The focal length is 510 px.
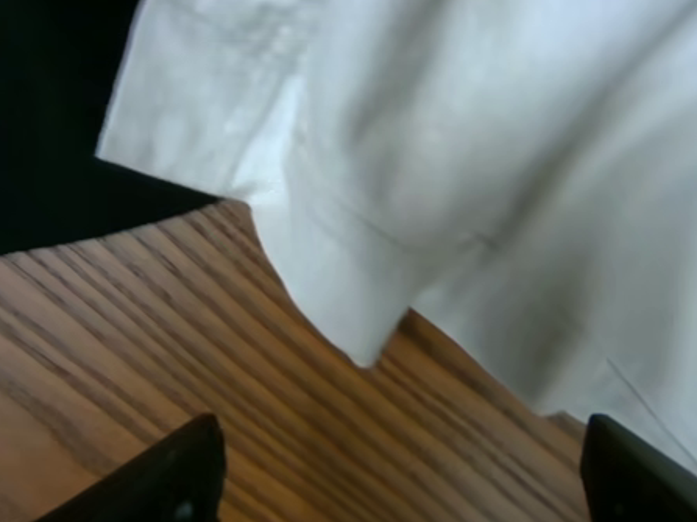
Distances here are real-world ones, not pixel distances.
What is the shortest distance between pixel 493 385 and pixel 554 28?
0.092 metres

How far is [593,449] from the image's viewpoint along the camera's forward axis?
8.6 cm

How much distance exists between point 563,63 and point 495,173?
1.11 inches

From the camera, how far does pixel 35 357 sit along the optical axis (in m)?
0.151

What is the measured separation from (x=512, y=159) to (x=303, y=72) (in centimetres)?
5.1

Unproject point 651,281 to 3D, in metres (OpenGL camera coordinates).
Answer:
(0.077, -0.005, -0.120)

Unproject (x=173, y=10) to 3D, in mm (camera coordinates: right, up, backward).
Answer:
(-37, 53, -112)

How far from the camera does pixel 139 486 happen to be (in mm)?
71

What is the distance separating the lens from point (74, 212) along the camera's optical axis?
13.2 cm

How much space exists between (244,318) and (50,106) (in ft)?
0.217

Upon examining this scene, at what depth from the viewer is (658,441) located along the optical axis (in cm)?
13.6

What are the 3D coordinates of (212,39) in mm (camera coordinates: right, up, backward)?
(-29, 48, -113)

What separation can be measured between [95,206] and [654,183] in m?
0.135

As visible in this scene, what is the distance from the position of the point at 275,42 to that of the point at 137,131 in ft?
0.124

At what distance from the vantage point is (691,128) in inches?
4.26

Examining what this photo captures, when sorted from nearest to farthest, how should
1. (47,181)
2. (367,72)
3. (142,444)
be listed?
1. (367,72)
2. (47,181)
3. (142,444)

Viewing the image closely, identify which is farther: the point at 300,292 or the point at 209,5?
the point at 300,292

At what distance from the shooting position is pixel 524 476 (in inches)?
5.77

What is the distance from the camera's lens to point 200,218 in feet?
0.428

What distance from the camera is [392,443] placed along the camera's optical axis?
0.148 meters

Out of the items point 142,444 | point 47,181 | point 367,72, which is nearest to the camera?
point 367,72

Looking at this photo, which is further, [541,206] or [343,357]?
[343,357]

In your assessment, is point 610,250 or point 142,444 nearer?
point 610,250
